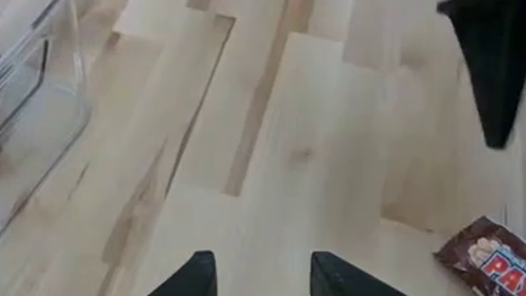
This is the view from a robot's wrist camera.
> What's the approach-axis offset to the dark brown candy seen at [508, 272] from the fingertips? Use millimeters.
126 mm from the fingertips.
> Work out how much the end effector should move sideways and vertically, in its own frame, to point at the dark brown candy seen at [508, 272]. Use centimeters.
Shift 14.5 cm right and 7.3 cm down.
